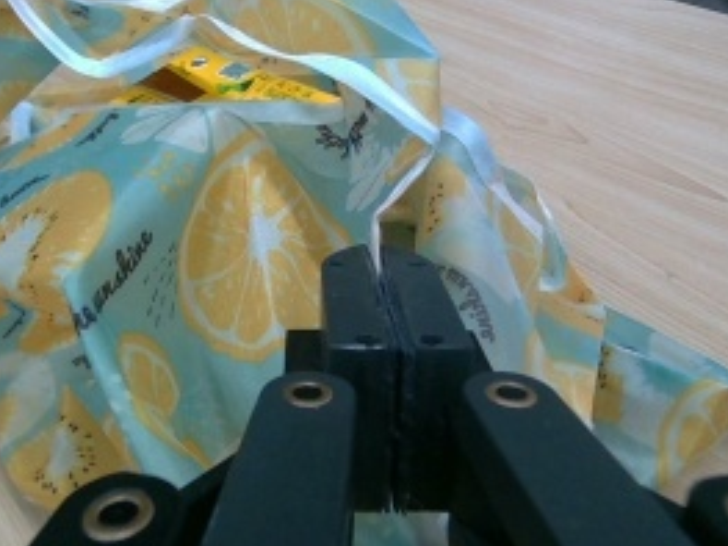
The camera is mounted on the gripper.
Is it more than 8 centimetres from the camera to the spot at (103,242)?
yep

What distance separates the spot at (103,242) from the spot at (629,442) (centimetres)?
17.4 centimetres

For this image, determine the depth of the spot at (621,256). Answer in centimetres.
27.7 centimetres

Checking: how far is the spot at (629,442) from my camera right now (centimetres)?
20.4 centimetres

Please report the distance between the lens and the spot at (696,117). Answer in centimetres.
34.6 centimetres

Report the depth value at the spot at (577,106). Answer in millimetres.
354 millimetres

